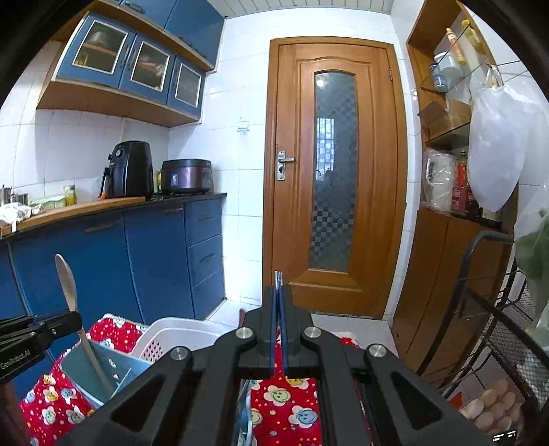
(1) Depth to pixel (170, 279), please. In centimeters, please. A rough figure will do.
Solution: Somewhere near 91 centimeters.
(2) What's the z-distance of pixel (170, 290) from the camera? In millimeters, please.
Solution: Approximately 914 millimeters.
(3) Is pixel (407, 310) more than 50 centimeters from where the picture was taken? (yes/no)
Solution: yes
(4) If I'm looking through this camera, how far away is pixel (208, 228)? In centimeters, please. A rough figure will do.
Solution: About 122 centimeters from the camera.
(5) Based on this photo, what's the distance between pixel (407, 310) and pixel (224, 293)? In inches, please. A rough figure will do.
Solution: Straight line: 49 inches.
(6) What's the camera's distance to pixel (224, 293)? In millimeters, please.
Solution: Roughly 1507 millimeters from the viewpoint.
